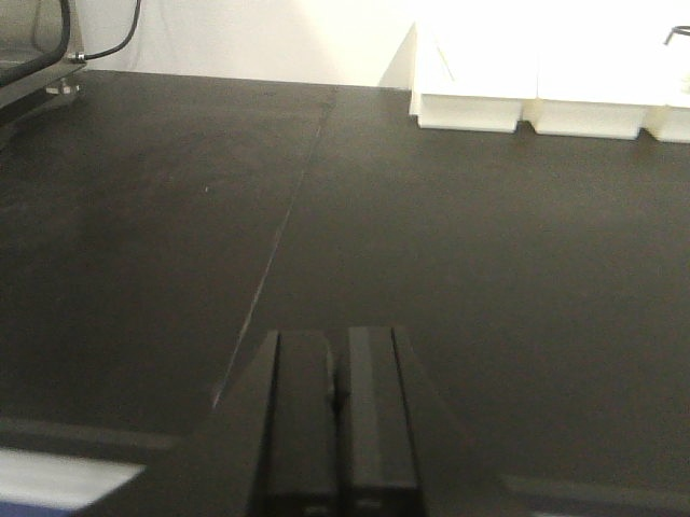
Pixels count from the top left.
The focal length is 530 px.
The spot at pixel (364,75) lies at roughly 91.6 centimetres from the camera.
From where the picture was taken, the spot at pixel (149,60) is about 93.8 centimetres away.
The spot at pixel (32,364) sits 33.1 centimetres from the camera.
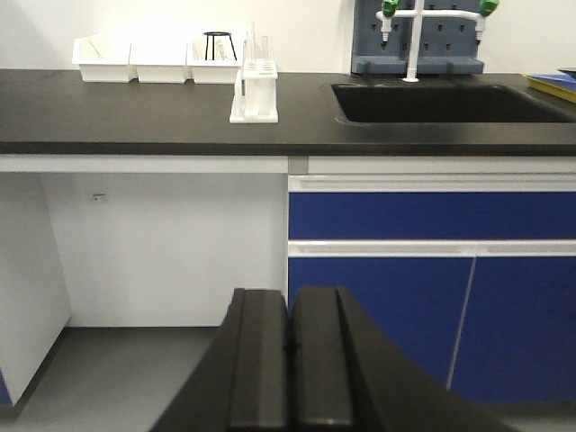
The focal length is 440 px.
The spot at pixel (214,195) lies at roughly 125.6 centimetres from the camera.
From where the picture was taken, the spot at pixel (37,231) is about 121.0 centimetres away.
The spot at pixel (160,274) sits 136.0 centimetres from the camera.
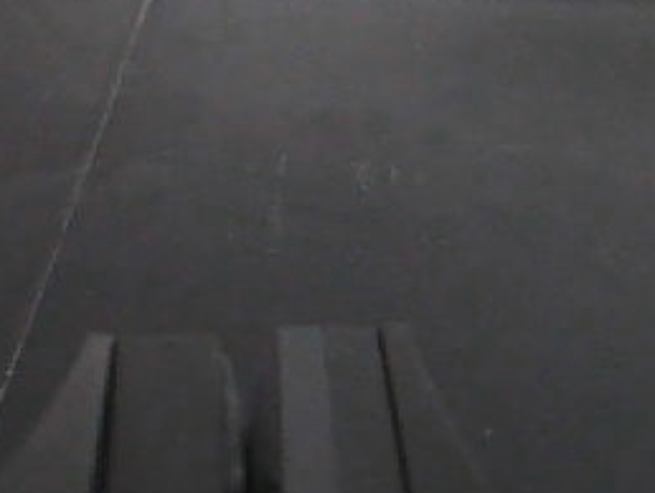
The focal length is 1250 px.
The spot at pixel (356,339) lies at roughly 10.9 centimetres from the camera.
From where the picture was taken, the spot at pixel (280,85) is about 49.6 centimetres away.
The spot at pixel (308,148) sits 46.0 centimetres from the camera.
